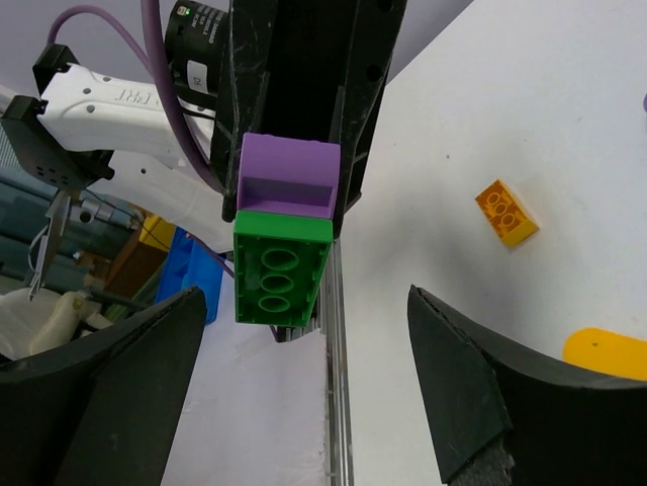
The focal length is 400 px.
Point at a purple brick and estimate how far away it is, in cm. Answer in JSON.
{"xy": [288, 176], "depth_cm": 12.4}
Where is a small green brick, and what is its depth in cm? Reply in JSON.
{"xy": [281, 250], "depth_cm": 13.7}
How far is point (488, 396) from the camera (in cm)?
7.7
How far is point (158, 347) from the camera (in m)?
0.105
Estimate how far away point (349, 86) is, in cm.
17.2
